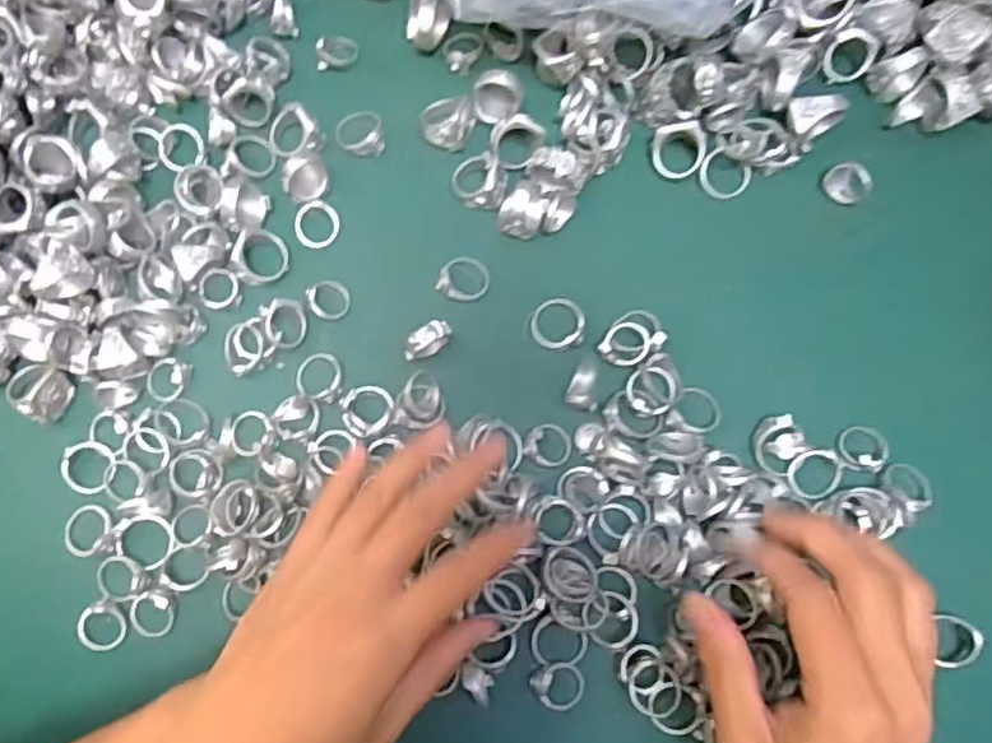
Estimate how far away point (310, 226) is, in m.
0.371
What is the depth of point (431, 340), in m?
0.351
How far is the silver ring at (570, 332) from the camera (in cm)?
36.1
